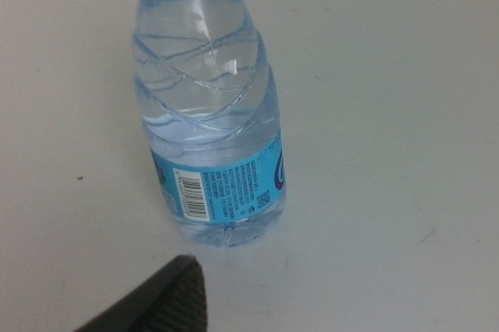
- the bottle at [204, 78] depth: 22.6 cm
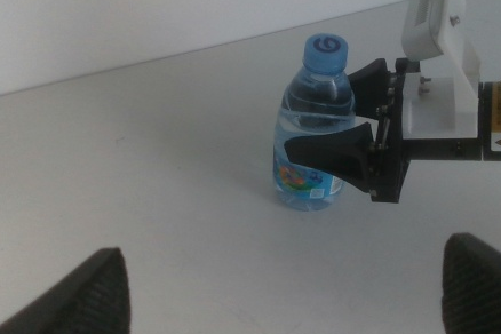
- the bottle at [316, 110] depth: 37.3 cm
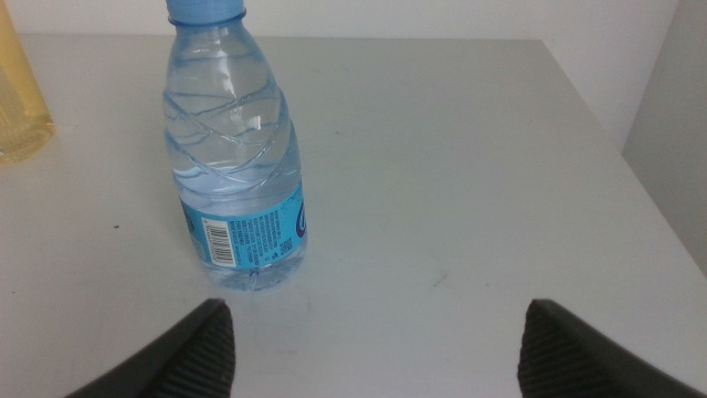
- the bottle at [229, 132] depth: 22.5 cm
